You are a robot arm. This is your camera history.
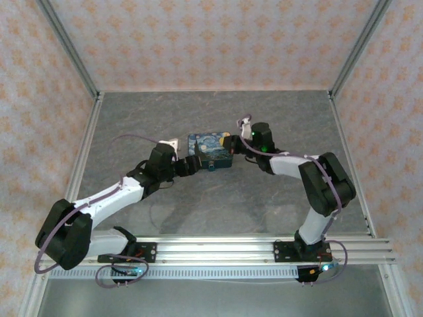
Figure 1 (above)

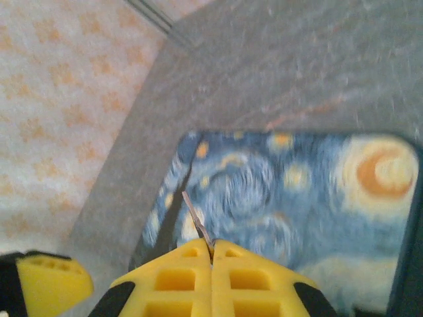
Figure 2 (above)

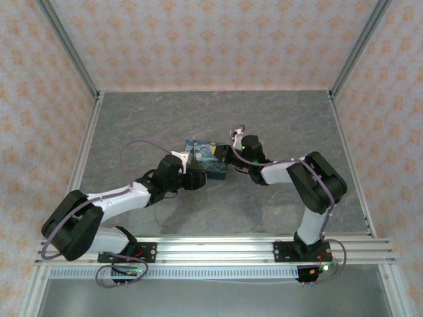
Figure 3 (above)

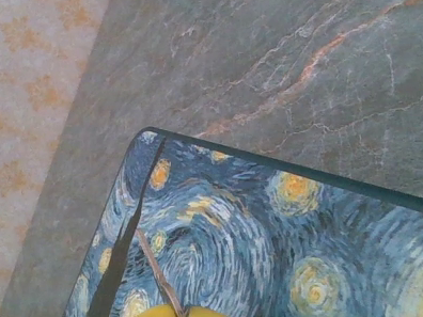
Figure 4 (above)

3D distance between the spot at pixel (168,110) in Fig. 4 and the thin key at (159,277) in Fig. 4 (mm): 225
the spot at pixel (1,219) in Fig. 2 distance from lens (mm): 572
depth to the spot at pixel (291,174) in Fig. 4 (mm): 110
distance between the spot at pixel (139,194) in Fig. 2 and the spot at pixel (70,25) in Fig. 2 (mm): 461
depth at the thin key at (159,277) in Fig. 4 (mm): 135
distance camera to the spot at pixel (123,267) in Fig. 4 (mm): 152
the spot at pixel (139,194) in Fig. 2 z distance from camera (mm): 410
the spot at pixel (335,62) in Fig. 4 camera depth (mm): 216
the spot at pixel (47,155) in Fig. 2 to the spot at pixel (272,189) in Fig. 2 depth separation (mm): 471
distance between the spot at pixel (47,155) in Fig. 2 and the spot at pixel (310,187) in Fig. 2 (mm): 654
